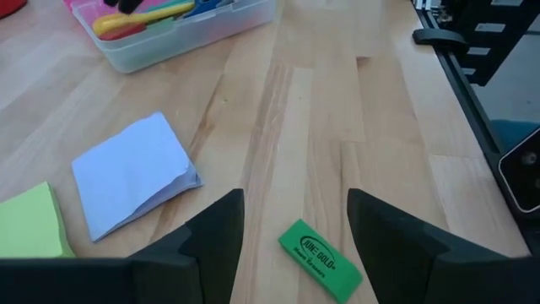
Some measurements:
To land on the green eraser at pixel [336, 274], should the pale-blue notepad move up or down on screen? Down.
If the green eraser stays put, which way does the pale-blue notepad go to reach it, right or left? Right.
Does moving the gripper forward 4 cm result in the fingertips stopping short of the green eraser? No.
